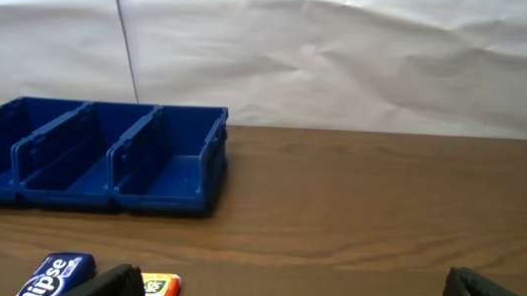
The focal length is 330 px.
With the gripper as reference, the blue pack located at [65, 270] sits to the left.
Aligning the fingers with the blue pack located at [65, 270], as seen in the wrist camera, takes a vertical move of 13 cm down.
The Euclidean distance from the gripper fingertips to the orange box located at [162, 284] is 22 cm.
The blue pack located at [65, 270] lies ahead of the gripper tips, along the gripper axis, by 12 cm.
